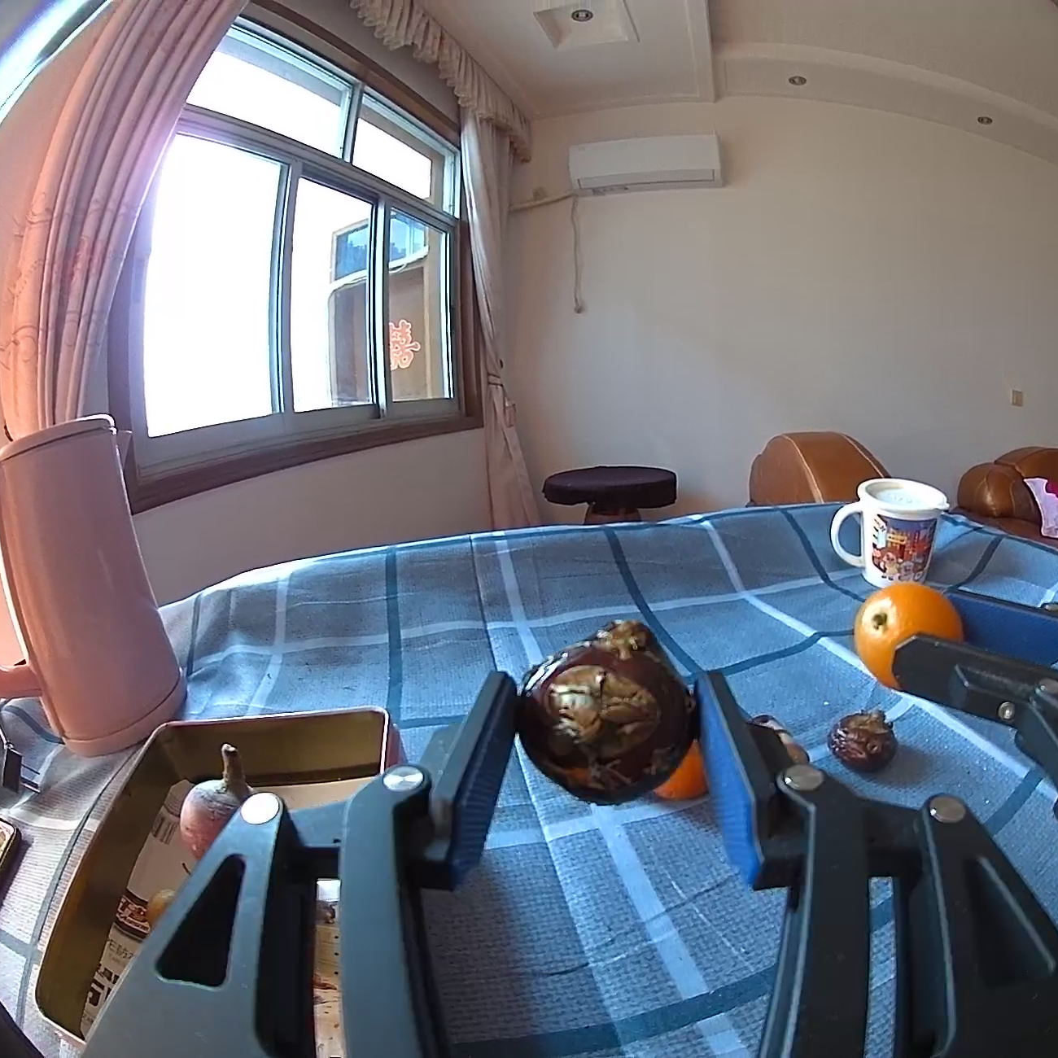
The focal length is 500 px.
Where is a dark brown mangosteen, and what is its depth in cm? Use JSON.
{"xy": [609, 719], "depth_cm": 10.3}
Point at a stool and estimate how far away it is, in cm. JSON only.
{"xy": [609, 488], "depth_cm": 209.0}
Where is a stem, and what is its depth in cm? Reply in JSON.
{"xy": [231, 771], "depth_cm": 15.6}
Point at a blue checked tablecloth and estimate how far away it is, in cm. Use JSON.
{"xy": [535, 602], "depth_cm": 41.3}
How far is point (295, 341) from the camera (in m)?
1.25
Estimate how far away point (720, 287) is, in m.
2.23
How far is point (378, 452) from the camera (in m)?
1.63
